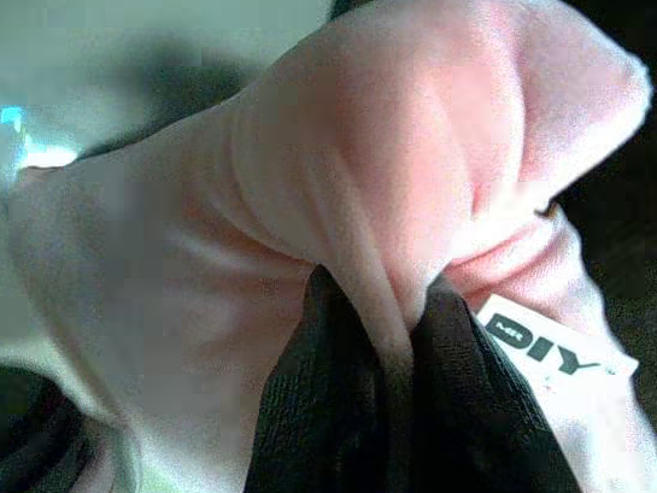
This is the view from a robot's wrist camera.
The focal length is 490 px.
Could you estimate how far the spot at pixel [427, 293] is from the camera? approximately 70 mm
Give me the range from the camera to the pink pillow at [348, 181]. approximately 69 mm
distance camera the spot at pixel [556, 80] approximately 75 mm
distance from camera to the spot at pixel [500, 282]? approximately 106 mm
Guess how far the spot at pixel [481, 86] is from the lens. approximately 72 mm
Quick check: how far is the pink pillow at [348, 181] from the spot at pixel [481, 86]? approximately 25 mm
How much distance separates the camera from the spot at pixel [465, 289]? approximately 102 mm
